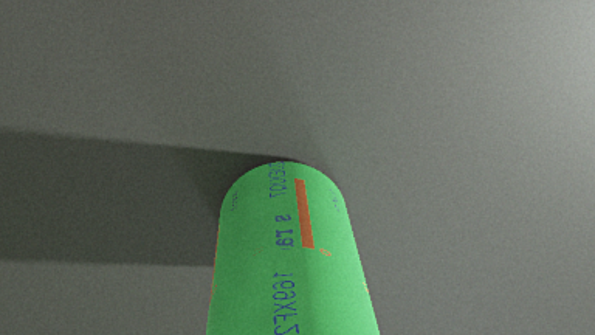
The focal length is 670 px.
What depth does the camera see the can at (292, 329) at? 0.168 meters.
whether pixel (161, 329) is farther from the viewer than pixel (332, 248)
Return a boolean. True
Would you say pixel (202, 171) sits under 0.6 meters away from the camera? Return a boolean. True
I want to know how far pixel (304, 180) is from the camera. Roughly 0.256 meters from the viewpoint.
